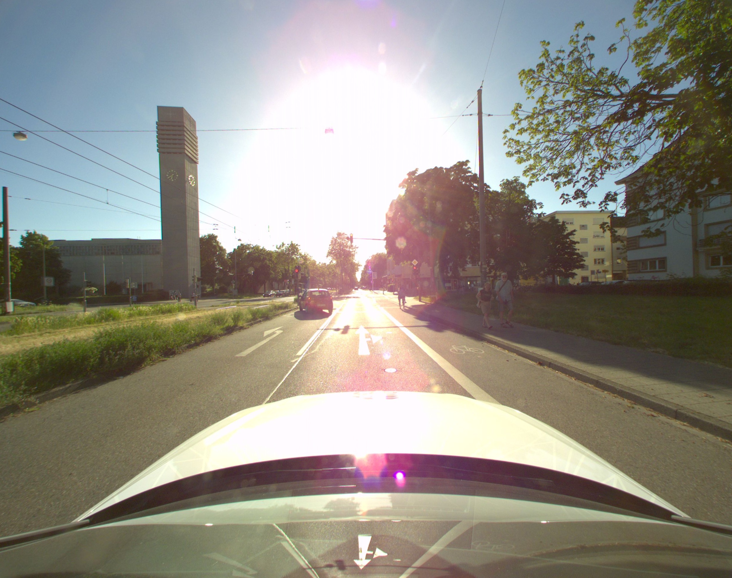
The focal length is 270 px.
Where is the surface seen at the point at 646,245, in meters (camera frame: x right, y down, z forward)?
(35.39, -5.36, 35.19)

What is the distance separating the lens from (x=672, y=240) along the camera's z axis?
32.3 meters

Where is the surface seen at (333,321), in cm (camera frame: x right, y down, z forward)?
(-168, 152, 1219)

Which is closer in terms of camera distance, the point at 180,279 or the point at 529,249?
the point at 529,249

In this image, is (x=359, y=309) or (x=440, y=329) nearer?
(x=440, y=329)

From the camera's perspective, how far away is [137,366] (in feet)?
17.7

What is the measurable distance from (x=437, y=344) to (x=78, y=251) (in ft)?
318

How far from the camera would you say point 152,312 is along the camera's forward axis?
16777mm

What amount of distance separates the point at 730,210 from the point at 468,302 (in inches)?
1276

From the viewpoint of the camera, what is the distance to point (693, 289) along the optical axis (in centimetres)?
1738

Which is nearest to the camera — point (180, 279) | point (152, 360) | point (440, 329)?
point (152, 360)

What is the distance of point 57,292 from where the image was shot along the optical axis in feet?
178

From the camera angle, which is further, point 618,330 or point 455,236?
point 455,236

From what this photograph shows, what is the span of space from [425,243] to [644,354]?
22240 millimetres

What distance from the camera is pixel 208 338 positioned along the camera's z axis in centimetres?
816

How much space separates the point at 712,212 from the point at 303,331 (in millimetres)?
44069

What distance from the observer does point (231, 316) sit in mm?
10467

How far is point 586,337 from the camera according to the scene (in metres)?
6.88

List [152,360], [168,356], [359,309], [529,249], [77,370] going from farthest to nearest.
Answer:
[529,249], [359,309], [168,356], [152,360], [77,370]

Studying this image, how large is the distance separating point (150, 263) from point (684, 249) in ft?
327

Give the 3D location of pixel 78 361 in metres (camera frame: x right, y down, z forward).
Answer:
(-4.95, 1.24, 4.63)

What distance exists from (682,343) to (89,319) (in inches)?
813

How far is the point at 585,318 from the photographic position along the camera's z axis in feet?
29.9
